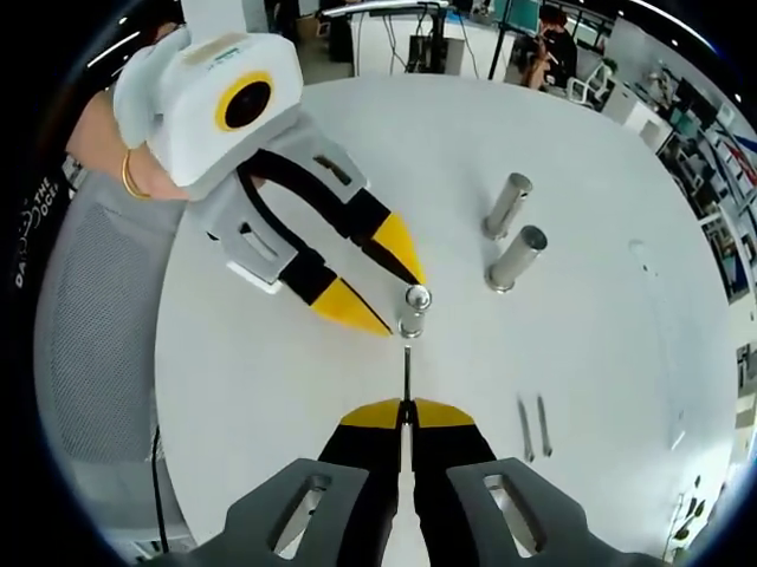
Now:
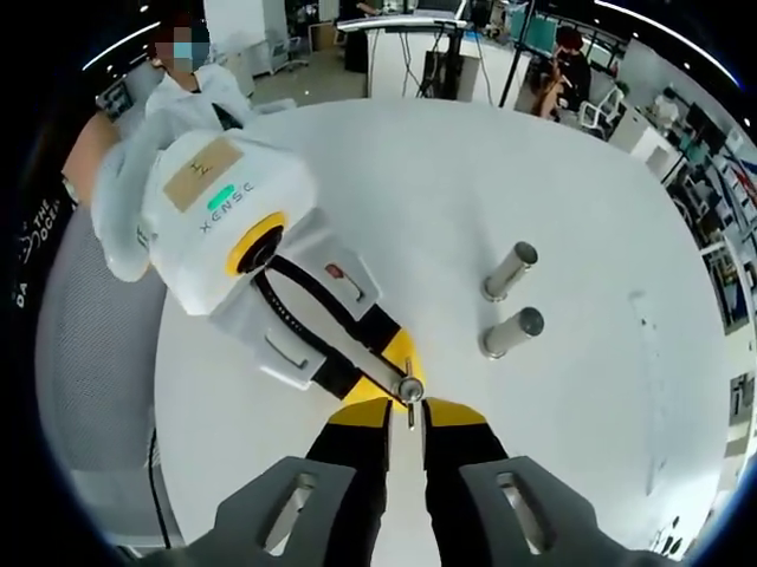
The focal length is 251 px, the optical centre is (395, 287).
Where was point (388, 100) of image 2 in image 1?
[377, 77]
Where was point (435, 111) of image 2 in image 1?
[425, 82]
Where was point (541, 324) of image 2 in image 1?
[544, 241]
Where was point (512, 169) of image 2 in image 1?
[502, 128]
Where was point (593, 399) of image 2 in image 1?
[603, 338]
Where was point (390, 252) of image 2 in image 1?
[391, 198]
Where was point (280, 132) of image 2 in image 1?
hidden
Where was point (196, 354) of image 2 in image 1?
[200, 316]
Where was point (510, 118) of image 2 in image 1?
[499, 87]
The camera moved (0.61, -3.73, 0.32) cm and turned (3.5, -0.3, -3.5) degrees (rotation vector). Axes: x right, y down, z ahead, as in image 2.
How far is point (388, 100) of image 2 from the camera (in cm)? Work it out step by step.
In image 1: (377, 77)
Lens distortion: too large to triangulate
Depth ≈ 37.3 cm
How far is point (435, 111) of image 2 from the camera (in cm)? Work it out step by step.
In image 1: (425, 82)
Lens distortion: too large to triangulate
Depth ≈ 35.9 cm
